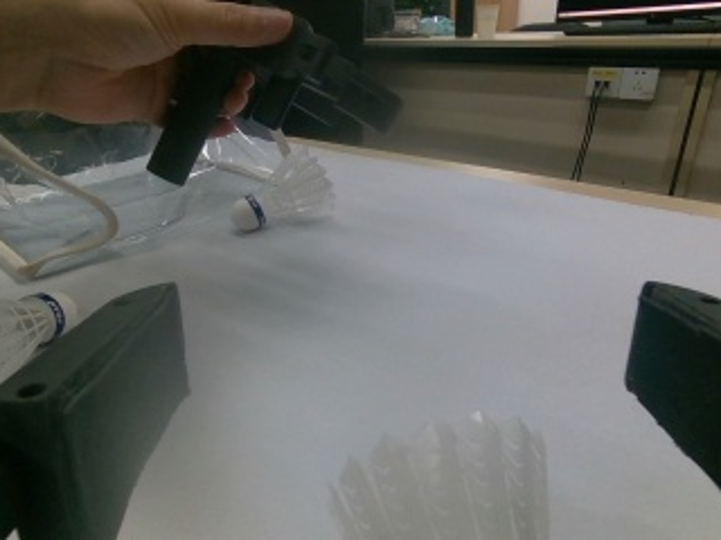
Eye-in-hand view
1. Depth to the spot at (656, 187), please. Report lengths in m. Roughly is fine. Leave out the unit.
1.43
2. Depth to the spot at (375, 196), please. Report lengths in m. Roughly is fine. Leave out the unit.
0.45
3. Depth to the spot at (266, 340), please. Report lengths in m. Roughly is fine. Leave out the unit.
0.26
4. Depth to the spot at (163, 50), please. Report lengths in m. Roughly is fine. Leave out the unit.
0.23
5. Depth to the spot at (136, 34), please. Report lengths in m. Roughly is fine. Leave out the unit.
0.22
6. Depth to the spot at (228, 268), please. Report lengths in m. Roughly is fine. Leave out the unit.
0.33
